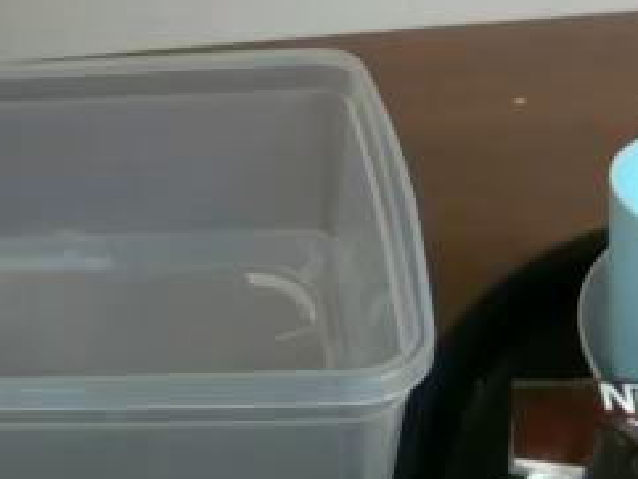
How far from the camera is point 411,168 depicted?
1.552ft

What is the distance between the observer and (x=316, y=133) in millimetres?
351

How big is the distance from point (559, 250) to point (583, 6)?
320 mm

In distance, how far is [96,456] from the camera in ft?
0.694

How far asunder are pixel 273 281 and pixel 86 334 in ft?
0.280

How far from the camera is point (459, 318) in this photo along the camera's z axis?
1.140 ft

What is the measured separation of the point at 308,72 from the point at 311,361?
0.113 metres

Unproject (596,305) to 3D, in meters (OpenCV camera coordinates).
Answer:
(0.100, 0.023, 0.340)

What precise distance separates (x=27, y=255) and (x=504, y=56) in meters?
0.344

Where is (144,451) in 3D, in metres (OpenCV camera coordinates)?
(-0.043, 0.052, 0.211)

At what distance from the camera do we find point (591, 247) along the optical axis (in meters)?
0.380

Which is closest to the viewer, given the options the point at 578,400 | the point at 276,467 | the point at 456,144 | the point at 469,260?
the point at 276,467

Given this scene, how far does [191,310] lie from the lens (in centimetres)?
37.3

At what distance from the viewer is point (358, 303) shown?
12.05 inches

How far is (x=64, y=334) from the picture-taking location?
357 mm

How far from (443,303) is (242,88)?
0.126 meters

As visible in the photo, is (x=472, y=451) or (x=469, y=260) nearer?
(x=472, y=451)

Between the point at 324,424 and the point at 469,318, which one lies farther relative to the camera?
the point at 469,318

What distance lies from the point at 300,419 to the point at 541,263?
0.196 metres

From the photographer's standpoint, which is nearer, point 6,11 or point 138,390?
point 138,390

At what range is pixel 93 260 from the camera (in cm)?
39.1

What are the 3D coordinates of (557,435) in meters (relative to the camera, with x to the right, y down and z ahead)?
(0.069, 0.058, 0.276)

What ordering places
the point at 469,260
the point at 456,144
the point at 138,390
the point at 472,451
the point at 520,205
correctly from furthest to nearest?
the point at 456,144 → the point at 520,205 → the point at 469,260 → the point at 472,451 → the point at 138,390
